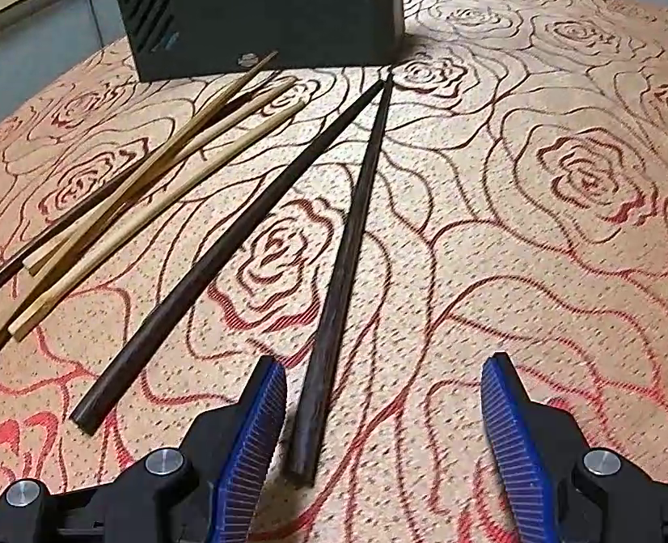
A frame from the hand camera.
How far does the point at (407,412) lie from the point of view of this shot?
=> 0.131 meters
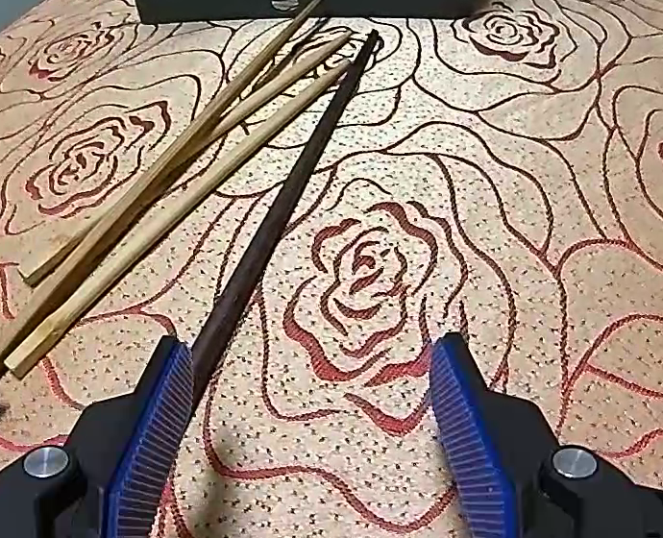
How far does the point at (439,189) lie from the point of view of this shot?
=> 0.200 meters
